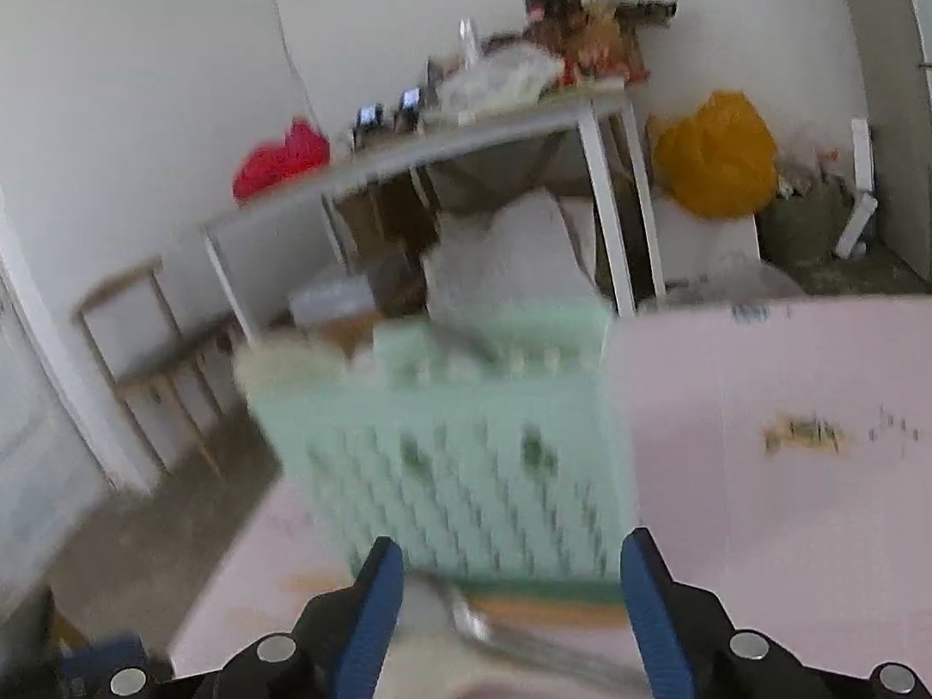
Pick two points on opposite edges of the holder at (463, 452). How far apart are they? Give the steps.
True size ≈ 13.8 cm
Edge pixels: (420, 320), (453, 580)
Size in pixels = √((453 - 420)² + (580 - 320)²) = 262 px
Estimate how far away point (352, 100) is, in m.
2.10
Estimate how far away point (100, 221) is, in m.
1.33
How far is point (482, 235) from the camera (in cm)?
149.1
